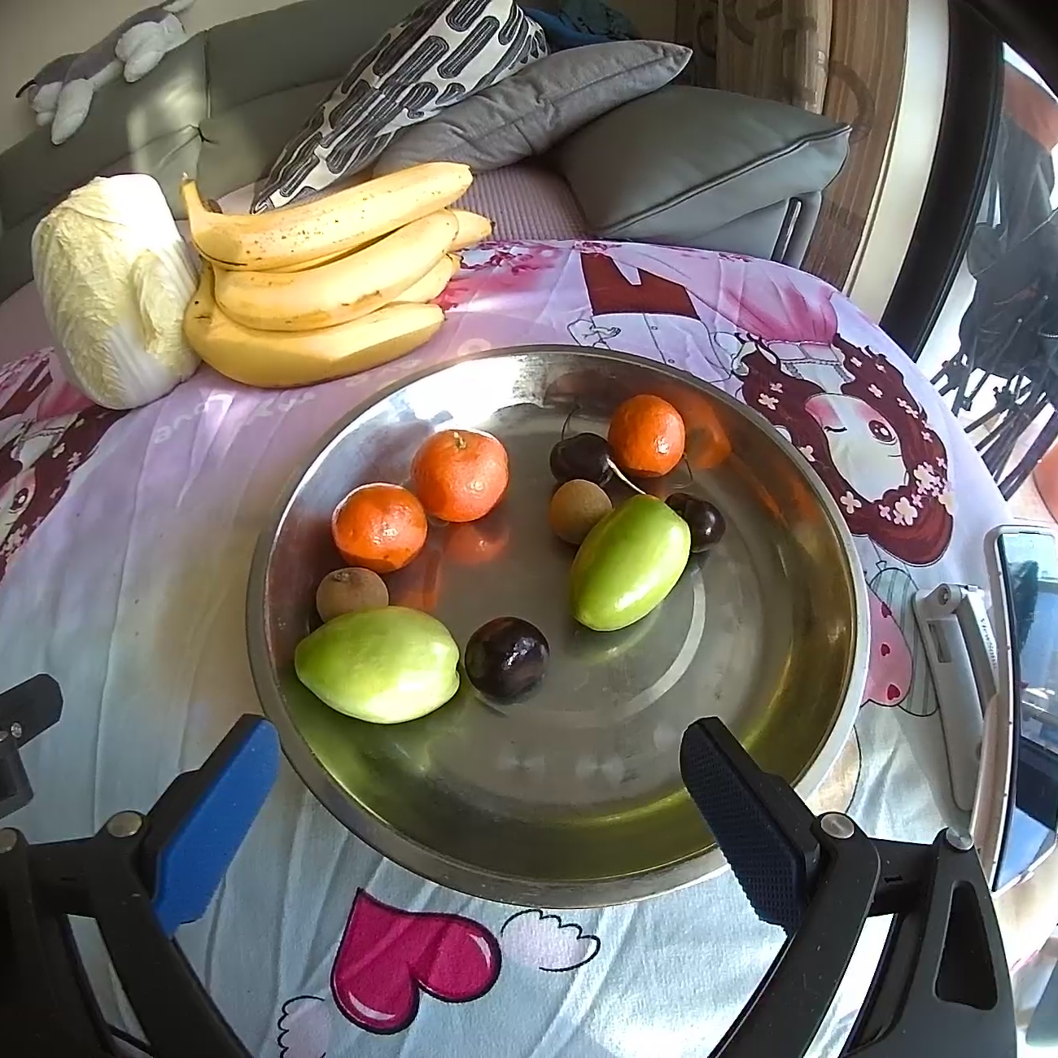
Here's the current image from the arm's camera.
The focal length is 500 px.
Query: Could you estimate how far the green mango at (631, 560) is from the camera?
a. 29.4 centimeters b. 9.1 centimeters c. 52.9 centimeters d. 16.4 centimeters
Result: d
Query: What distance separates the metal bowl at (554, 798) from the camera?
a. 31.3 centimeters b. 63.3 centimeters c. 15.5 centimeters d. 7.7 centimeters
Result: c
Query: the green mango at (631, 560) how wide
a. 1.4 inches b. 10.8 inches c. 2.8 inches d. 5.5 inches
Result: a
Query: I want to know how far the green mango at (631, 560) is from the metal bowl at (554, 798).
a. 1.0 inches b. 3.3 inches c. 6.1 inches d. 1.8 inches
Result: b
